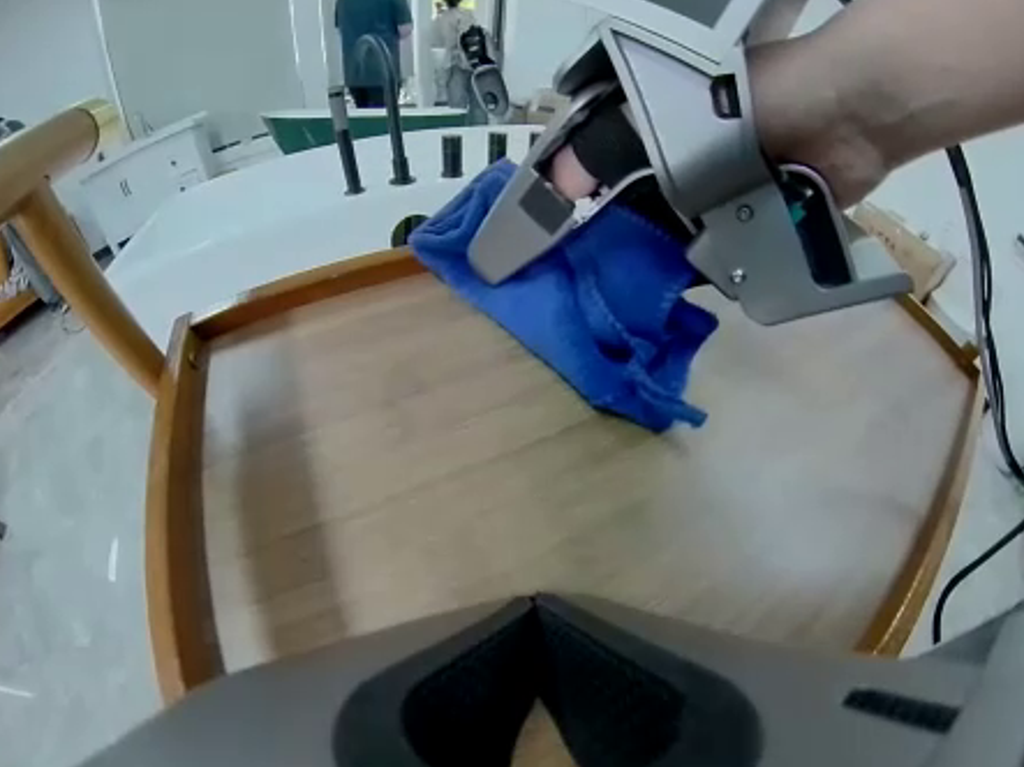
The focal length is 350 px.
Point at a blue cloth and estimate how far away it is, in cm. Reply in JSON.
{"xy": [604, 310], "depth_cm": 13.6}
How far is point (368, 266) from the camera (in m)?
0.177
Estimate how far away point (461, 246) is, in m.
0.165
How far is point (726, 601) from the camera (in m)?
0.114
